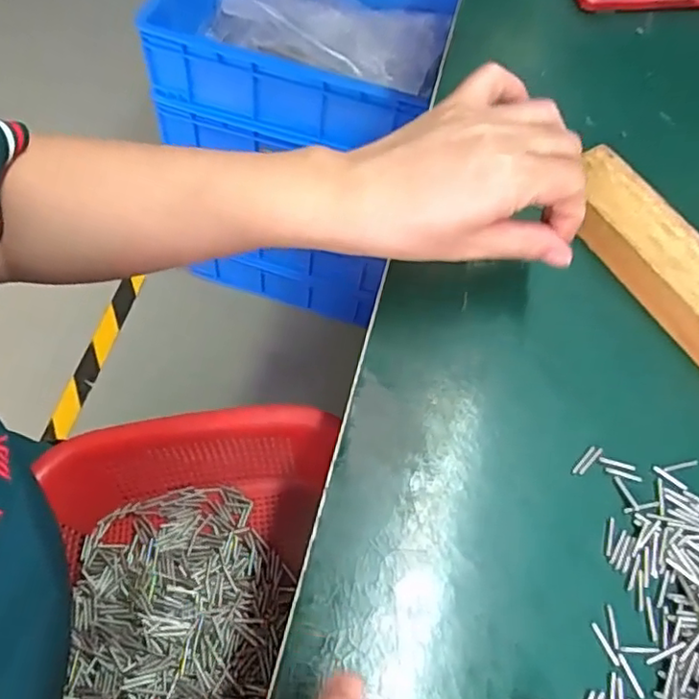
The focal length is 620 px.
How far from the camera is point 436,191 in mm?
281

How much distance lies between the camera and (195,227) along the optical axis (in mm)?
302

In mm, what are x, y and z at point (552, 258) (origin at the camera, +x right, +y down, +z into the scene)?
(99, -45, 313)

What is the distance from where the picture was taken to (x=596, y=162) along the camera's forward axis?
0.37 m

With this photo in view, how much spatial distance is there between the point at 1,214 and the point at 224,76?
1.830 feet

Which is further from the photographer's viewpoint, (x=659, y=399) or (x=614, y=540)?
(x=659, y=399)

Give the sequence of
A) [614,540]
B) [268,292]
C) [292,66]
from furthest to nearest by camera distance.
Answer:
[268,292]
[292,66]
[614,540]

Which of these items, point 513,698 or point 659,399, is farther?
point 659,399

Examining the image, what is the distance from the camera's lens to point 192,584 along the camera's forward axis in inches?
14.22

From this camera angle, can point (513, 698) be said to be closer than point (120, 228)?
Yes

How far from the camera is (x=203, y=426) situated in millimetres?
367

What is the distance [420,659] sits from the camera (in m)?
0.26

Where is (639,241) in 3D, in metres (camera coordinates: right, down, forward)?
(0.153, -0.057, 0.342)

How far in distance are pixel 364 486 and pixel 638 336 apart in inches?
6.73

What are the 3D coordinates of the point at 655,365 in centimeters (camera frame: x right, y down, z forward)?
(15.8, 0.8, 33.5)

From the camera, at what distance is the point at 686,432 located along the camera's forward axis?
318 mm

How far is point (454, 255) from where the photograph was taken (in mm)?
301

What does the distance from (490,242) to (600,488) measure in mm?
127

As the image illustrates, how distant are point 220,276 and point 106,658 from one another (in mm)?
878

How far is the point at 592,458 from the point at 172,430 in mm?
230

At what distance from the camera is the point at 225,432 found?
0.37 metres

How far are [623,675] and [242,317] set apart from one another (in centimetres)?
100.3

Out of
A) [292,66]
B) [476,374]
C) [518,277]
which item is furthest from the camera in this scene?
[292,66]
